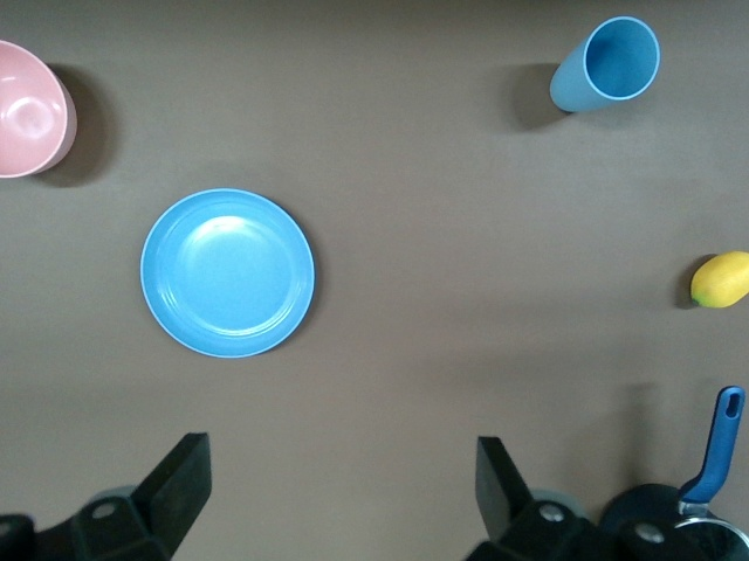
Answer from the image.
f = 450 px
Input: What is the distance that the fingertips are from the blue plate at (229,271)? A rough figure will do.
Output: About 0.42 m.
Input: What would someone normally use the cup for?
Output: Drinking from
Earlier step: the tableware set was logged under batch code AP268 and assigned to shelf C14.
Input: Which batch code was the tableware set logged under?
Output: AP268
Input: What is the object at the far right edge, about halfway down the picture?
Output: A yellow lemon
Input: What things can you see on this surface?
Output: There is a pink bowl, a blue plate, a blue cup, a lemon and a blue-handled utensil, with dark gripper fingers at the bottom edge.
